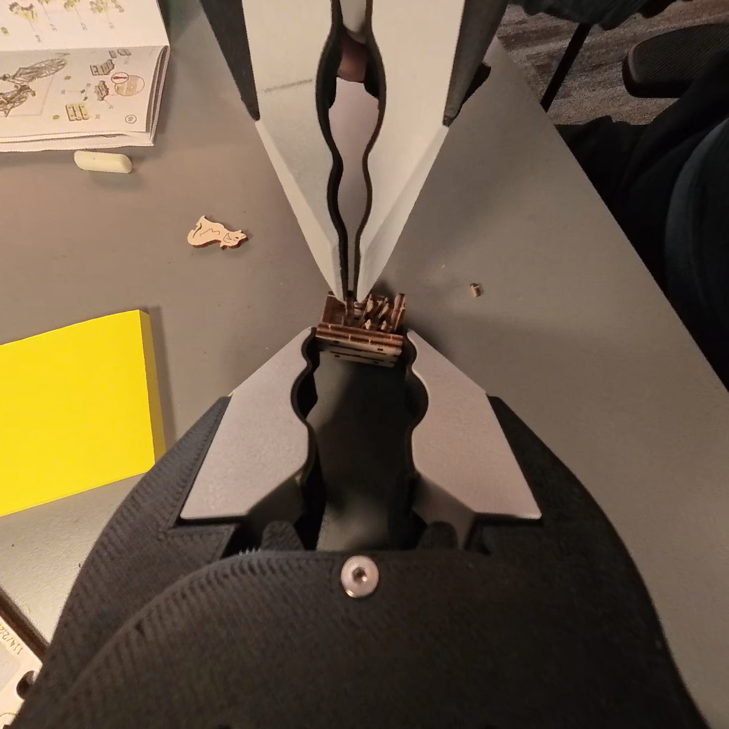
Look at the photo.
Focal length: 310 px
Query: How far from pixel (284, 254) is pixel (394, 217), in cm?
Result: 8.1
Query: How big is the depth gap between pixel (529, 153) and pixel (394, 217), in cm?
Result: 7.9
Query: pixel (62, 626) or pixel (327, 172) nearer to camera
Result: pixel (62, 626)
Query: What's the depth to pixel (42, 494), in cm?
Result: 12.7
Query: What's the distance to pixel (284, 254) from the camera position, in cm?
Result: 16.9
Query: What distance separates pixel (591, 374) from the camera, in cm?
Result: 14.9
